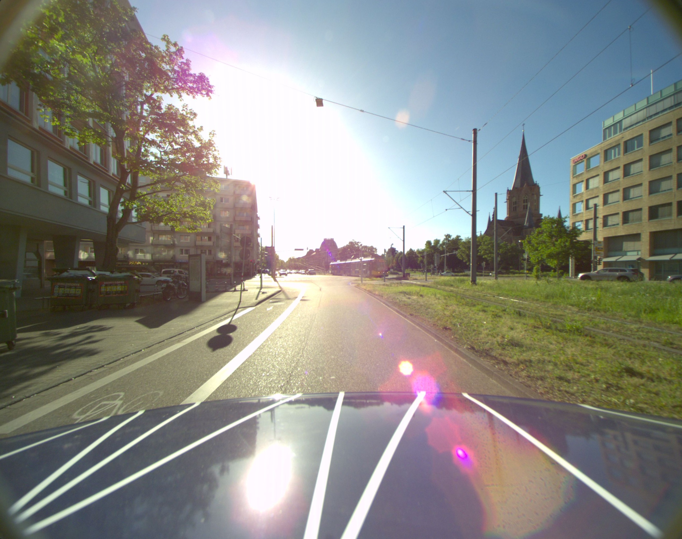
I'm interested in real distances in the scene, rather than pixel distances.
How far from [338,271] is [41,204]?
45555 mm

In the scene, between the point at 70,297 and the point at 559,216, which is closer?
the point at 70,297

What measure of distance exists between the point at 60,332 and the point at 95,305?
2931 millimetres

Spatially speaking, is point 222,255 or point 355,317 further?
point 222,255

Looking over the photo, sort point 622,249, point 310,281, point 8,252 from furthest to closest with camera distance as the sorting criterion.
point 622,249, point 310,281, point 8,252

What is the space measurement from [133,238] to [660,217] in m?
61.8

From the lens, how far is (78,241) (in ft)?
56.3

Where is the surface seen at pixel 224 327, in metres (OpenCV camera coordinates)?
(-3.64, 1.71, 7.41)

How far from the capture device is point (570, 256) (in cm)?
1417

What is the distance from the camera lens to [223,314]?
364 inches

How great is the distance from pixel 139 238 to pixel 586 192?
2546 inches

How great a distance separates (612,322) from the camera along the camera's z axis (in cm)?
711

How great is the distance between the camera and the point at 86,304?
9.13 m

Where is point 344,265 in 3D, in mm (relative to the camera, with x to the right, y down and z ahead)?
(453, -1483, 51691)

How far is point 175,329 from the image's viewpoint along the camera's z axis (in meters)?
7.06

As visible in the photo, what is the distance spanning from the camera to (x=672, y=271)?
31571mm

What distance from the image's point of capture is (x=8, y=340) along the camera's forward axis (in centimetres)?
452

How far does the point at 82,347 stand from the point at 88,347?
12cm

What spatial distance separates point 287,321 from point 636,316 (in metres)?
10.6

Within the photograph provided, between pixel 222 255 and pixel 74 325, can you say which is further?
pixel 222 255

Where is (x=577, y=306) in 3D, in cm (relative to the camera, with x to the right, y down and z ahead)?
(863, 126, 878)

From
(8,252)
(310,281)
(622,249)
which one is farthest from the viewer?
(622,249)

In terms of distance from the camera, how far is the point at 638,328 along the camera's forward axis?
6.35 m
